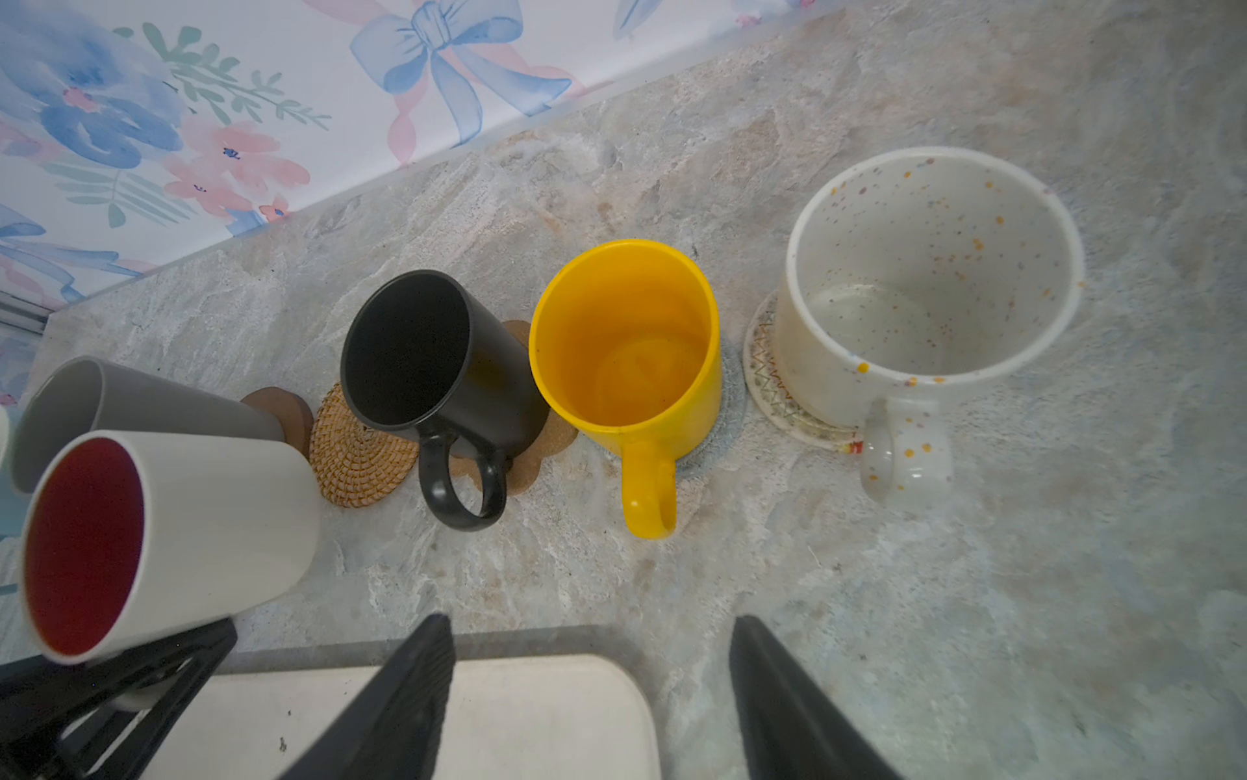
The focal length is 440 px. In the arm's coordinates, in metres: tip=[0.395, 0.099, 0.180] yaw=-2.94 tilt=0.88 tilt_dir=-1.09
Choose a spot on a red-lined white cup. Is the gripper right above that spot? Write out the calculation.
Red-lined white cup: pixel (203, 526)
Where the gripper would land: (680, 597)
Error right in the image ≈ -0.179 m
Error up in the image ≈ 0.030 m
Image right, in the arm's axes = (cos(yaw), sin(yaw)) = (cos(-2.94), sin(-2.94)) = (-0.980, -0.200)
Image up, in the arm's axes = (-sin(yaw), cos(yaw)) = (0.200, -0.980)
Move = error right · image right + error up · image up = -0.179 · (-0.980, -0.200) + 0.030 · (0.200, -0.980) = (0.181, 0.006) m
Target = tip + move = (0.395, 0.099) + (0.181, 0.006) = (0.576, 0.105) m
Distance to move = √(0.181² + 0.006²) = 0.181 m
Lined up (within 0.02 m)? 0.181 ≥ 0.02, so no
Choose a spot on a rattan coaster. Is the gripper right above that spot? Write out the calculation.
Rattan coaster: pixel (358, 452)
Where the gripper would land: (680, 597)
Error right in the image ≈ -0.234 m
Error up in the image ≈ 0.093 m
Image right, in the arm's axes = (cos(yaw), sin(yaw)) = (cos(-2.94), sin(-2.94)) = (-0.980, -0.200)
Image up, in the arm's axes = (-sin(yaw), cos(yaw)) = (0.200, -0.980)
Move = error right · image right + error up · image up = -0.234 · (-0.980, -0.200) + 0.093 · (0.200, -0.980) = (0.248, -0.044) m
Target = tip + move = (0.395, 0.099) + (0.248, -0.044) = (0.643, 0.055) m
Distance to move = √(0.248² + (-0.044)²) = 0.252 m
Lined up (within 0.02 m)? 0.252 ≥ 0.02, so no
